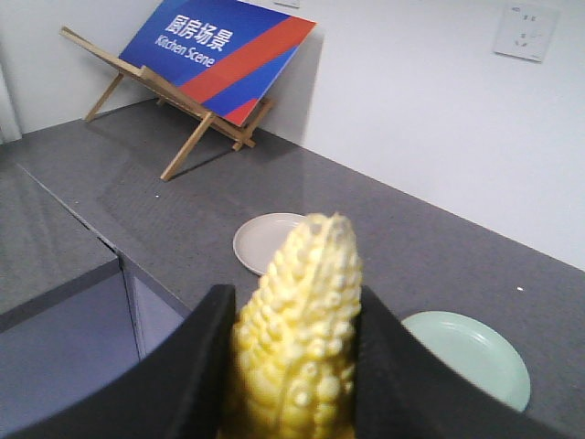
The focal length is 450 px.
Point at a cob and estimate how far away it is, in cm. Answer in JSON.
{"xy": [289, 390], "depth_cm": 8.2}
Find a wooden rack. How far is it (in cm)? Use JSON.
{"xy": [167, 93], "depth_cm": 103.3}
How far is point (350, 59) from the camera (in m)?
1.07
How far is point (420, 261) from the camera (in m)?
0.89
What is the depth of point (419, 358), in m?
0.08
